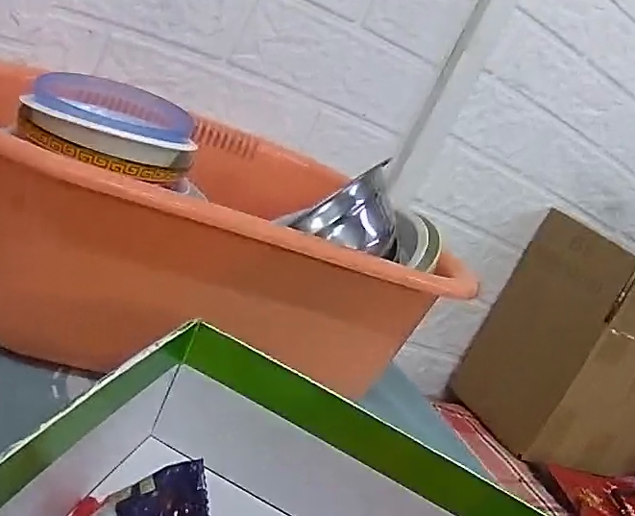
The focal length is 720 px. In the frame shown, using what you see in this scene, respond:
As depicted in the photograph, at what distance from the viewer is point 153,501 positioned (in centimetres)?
22.8

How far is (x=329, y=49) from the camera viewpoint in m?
0.599

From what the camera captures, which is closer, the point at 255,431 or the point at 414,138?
the point at 255,431

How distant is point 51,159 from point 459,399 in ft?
2.148

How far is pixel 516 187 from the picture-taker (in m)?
0.751

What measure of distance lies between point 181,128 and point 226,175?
0.167 meters

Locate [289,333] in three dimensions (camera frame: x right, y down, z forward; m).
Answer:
(-0.015, 0.040, 0.379)

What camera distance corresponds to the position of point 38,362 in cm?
35.4

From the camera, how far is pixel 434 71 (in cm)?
64.8

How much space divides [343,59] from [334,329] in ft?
0.999

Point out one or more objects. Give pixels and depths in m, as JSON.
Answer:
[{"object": "dark blue packet", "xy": [170, 509], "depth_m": 0.228}, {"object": "green-rimmed box", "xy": [343, 423], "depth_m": 0.311}]

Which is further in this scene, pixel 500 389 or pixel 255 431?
pixel 500 389

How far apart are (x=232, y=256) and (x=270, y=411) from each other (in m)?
0.075

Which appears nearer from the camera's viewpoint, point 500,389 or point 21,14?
point 21,14

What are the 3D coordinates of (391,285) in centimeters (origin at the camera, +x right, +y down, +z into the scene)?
(3.9, 1.4, 38.1)

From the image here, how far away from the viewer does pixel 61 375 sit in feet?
1.153

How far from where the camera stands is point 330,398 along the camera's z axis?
0.311 metres

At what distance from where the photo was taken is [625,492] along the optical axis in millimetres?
769
